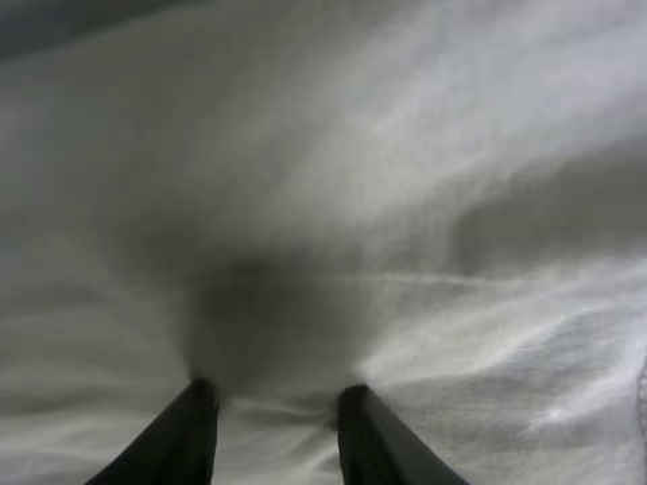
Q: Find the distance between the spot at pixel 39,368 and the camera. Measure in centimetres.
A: 8 cm
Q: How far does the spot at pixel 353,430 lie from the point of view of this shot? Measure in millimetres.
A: 82 mm
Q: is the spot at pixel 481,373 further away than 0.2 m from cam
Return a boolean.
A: False
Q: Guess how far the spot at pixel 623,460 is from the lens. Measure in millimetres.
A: 113 mm
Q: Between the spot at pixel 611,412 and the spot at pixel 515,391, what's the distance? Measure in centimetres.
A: 2 cm
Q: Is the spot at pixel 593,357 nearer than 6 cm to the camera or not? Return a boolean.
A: False
